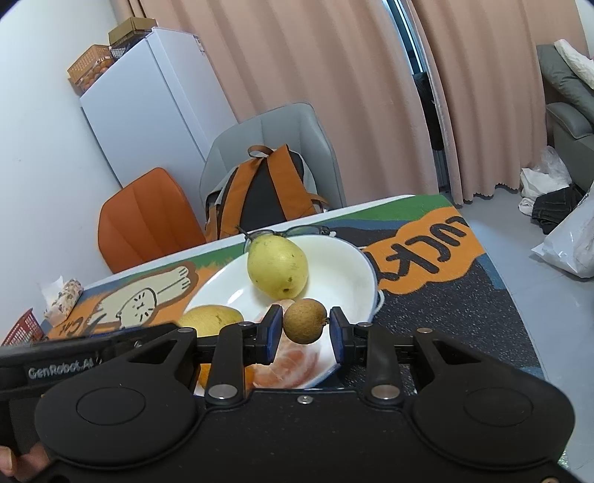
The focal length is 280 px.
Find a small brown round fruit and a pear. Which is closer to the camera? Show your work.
Small brown round fruit: pixel (304, 321), depth: about 13.5 cm
Pear: pixel (277, 266), depth: about 26.2 cm
Compare the depths: 13.5 < 26.2
Answer: small brown round fruit
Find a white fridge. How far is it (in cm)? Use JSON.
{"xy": [149, 108], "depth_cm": 90.3}
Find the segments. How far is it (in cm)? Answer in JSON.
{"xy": [293, 366], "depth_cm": 18.7}
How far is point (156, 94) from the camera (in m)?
0.872
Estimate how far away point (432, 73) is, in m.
1.078
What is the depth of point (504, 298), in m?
0.191
